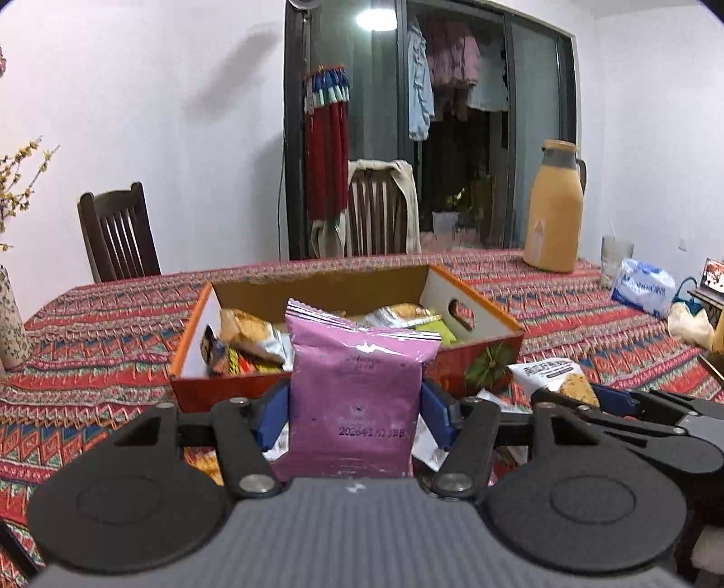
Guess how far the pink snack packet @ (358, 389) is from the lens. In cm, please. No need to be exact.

14 cm

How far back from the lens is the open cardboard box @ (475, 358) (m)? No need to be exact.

0.30 m

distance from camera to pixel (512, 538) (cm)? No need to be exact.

4 cm

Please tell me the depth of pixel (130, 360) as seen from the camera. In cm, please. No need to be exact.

37 cm

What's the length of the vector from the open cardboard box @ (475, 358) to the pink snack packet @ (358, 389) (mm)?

193 mm

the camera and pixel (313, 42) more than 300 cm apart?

nope

